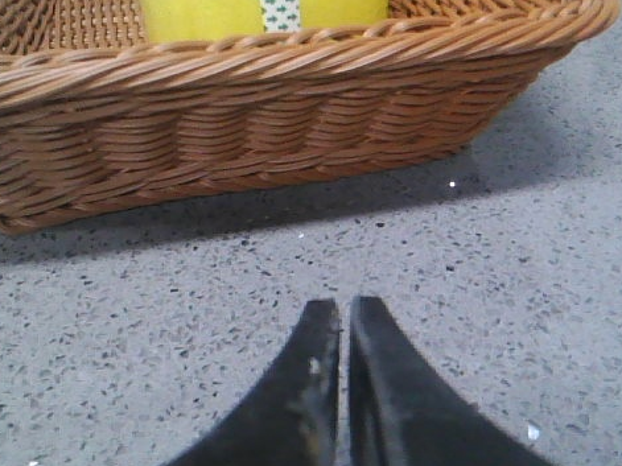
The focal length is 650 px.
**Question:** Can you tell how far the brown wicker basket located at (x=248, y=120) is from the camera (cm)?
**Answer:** 19.1 cm

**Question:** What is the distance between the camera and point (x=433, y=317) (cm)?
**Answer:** 18.6 cm

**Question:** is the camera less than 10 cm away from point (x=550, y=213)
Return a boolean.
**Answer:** false

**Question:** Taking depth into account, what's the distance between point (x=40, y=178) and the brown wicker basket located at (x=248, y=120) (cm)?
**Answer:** 6.5 cm

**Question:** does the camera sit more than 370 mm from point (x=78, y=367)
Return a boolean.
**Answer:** false

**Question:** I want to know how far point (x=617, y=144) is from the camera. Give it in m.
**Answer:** 0.254 m

